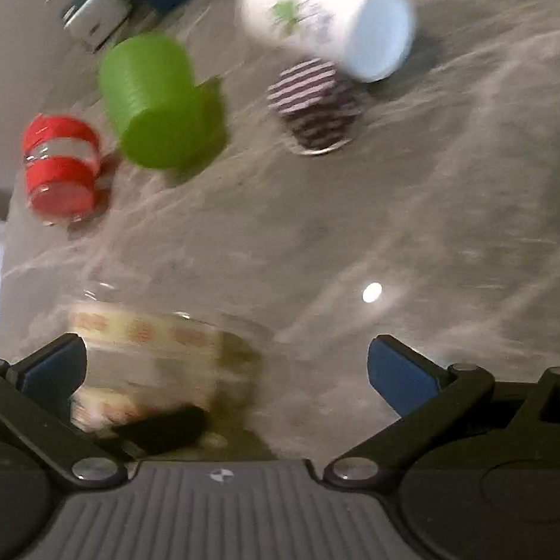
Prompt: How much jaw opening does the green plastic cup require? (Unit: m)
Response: 0.059 m.

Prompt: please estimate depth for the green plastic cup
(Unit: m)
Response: 0.265 m.

